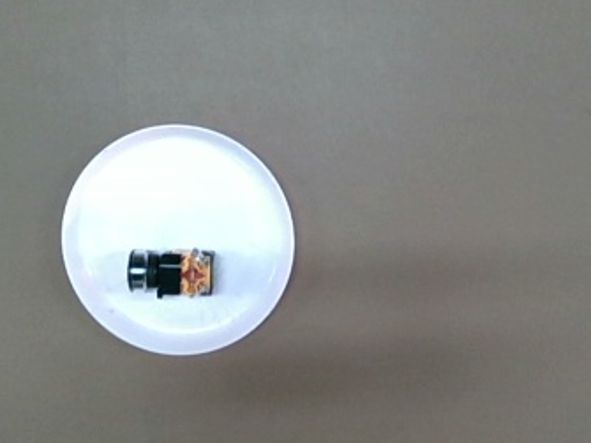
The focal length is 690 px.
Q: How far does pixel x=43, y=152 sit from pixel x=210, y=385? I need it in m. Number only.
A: 0.234
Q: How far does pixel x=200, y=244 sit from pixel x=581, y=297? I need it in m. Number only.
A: 0.315
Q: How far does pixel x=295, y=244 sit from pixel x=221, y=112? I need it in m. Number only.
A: 0.120
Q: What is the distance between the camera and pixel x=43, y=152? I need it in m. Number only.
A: 0.548
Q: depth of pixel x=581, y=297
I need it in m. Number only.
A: 0.559
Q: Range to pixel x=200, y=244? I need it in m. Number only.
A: 0.550
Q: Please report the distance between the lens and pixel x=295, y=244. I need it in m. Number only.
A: 0.550
